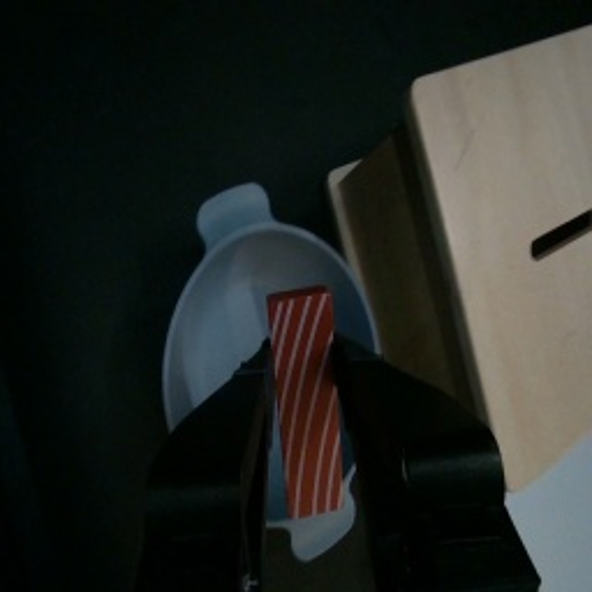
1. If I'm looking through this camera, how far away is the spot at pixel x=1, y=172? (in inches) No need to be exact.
9 inches
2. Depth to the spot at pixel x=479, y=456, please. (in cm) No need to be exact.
7 centimetres
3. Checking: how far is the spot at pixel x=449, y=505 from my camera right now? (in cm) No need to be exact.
7 centimetres
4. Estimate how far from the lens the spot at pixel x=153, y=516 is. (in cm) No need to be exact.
7 centimetres
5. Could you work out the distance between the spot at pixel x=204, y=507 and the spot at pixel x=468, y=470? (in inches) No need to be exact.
2 inches
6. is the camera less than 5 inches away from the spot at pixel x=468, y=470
yes
